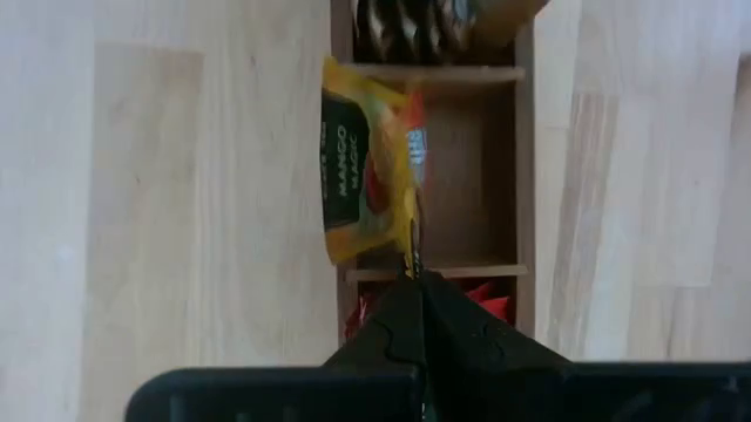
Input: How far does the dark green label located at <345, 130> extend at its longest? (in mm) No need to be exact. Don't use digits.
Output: thirty-eight millimetres
